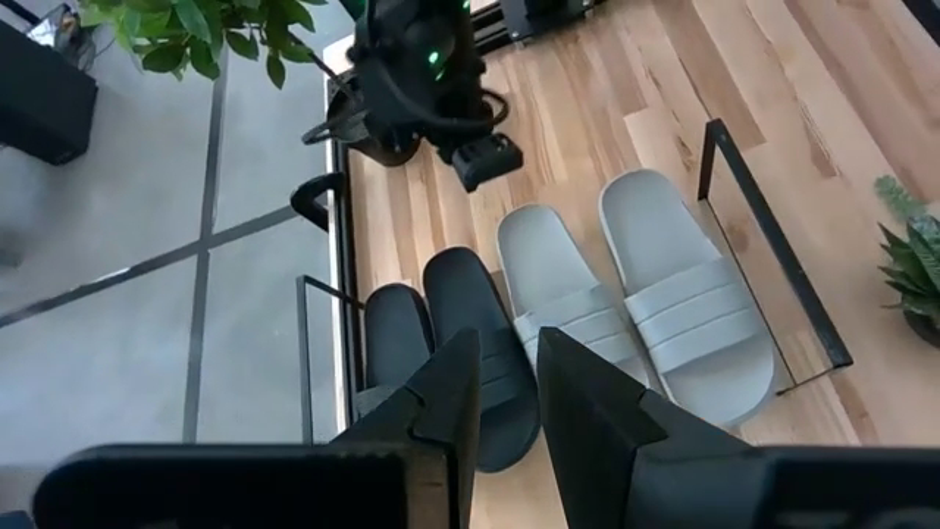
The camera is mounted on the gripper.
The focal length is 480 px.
If the image were spun a whole turn in its own plane, would the black slide at (464, 306) lie to the right or left of the light grey slide at (693, 310)?
Answer:
left
Suppose the image is rotated so its right edge becomes the top edge. Would the black slide at (464, 306) be below or above the light grey slide at (693, 310)?
Answer:
below
